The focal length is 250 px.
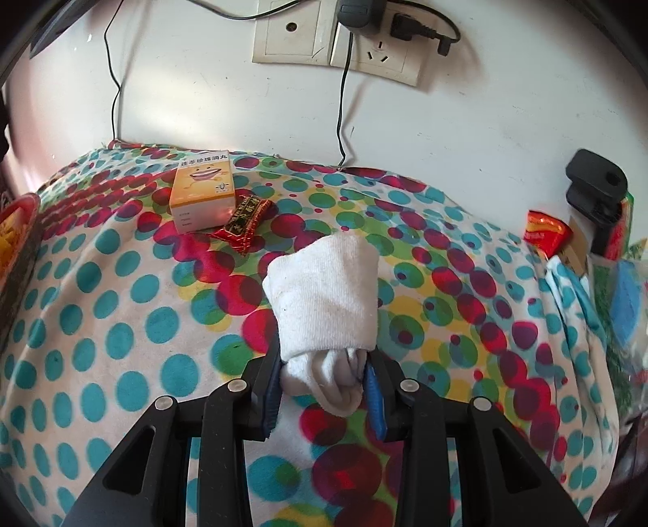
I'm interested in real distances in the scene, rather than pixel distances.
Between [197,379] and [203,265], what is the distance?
7.8cm

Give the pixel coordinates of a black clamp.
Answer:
[595, 194]

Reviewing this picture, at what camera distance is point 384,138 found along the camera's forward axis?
0.747 feet

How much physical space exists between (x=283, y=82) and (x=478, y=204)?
0.852 ft

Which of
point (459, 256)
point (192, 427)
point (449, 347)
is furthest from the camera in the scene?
point (459, 256)

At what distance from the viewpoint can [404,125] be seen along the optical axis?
0.211 metres

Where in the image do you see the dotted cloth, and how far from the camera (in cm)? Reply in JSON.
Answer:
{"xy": [121, 324], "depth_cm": 11.7}

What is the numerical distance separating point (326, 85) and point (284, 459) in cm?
29.5

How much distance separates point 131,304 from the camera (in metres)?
0.127

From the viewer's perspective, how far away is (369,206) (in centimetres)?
22.2

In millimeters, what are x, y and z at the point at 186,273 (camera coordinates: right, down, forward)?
(-93, -1, 150)

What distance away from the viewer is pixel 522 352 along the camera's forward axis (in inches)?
5.47

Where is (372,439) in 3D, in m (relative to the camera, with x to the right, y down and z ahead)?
(0.024, 0.082, 0.102)

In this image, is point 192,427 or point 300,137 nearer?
point 192,427

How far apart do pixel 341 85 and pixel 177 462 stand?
0.286 metres

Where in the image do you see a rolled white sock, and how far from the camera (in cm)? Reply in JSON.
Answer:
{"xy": [324, 300], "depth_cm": 9.5}

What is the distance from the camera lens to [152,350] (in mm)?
113

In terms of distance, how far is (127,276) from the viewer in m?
0.139

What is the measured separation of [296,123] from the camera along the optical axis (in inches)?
9.32

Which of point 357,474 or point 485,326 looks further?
point 485,326
